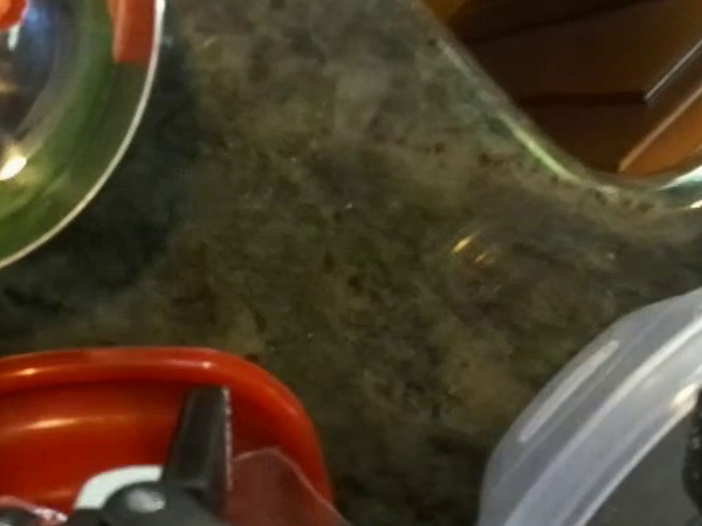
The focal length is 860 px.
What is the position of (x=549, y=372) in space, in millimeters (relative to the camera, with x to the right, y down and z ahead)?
(62, 35, 273)

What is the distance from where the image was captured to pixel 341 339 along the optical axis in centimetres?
25.8

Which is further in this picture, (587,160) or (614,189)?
(587,160)

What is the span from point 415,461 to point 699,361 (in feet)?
0.363

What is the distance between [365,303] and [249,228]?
41mm

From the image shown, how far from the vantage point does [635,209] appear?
0.892 ft

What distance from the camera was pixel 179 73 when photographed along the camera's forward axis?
0.236 meters

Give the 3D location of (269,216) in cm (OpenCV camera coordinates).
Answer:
(-2.4, -1.3, 24.7)

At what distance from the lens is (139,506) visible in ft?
0.359

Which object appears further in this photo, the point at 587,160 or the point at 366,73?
the point at 587,160

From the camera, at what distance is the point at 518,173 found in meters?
0.260

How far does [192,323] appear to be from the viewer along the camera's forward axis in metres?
0.248

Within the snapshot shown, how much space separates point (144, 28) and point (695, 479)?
140 mm

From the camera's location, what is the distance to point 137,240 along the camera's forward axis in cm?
24.1

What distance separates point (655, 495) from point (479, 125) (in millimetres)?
136

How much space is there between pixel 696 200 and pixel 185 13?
0.543 ft

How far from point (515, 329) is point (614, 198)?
0.163ft

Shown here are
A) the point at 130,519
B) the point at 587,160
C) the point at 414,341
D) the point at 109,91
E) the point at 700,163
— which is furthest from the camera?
the point at 587,160

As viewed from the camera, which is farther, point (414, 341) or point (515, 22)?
point (515, 22)

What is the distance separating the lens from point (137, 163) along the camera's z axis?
238 millimetres

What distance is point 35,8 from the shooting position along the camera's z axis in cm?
21.5

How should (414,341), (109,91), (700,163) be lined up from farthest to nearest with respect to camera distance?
(700,163) → (414,341) → (109,91)

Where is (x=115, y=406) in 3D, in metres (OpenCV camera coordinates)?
(-0.066, 0.040, 0.233)
